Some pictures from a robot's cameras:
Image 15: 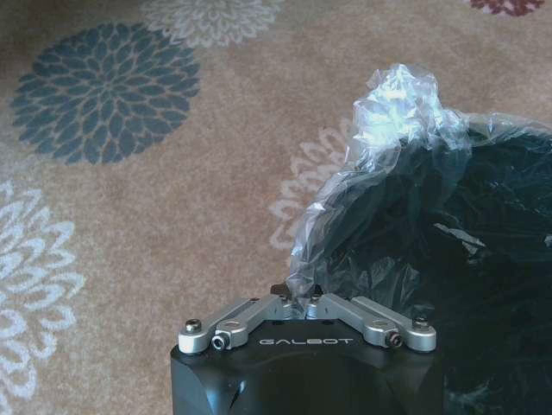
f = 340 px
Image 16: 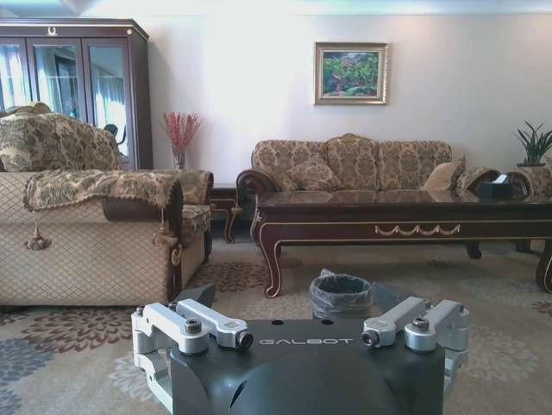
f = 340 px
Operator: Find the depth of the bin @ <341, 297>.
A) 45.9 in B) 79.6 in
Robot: A
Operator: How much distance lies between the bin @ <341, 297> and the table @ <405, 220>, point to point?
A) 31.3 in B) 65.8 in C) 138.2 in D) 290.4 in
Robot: A
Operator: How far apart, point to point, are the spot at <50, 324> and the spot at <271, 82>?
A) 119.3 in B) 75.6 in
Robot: A
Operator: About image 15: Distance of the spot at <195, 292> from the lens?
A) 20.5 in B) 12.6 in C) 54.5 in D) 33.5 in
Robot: A
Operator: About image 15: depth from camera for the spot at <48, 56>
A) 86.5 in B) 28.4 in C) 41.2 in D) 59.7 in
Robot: B
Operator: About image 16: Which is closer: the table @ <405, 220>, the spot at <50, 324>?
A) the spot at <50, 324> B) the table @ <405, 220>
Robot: A
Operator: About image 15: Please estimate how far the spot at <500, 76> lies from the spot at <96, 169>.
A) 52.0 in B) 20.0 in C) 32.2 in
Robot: C
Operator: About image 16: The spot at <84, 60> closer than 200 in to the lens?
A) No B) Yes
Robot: B
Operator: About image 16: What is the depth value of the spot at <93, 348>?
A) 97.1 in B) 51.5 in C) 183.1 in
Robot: B
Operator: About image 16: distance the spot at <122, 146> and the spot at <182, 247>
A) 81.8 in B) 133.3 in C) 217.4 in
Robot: A
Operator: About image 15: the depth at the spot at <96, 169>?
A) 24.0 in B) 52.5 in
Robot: A
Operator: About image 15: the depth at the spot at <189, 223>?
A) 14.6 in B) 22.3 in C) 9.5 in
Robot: B
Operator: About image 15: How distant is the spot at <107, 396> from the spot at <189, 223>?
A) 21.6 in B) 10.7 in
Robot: B
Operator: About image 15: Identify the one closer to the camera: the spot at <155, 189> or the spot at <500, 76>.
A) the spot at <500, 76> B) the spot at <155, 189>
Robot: B
